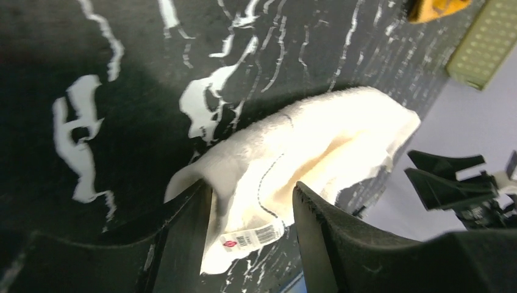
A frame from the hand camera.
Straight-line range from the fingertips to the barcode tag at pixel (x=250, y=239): 6 centimetres.
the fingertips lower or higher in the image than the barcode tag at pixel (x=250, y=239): Higher.
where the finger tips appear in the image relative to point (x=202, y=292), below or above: Above.
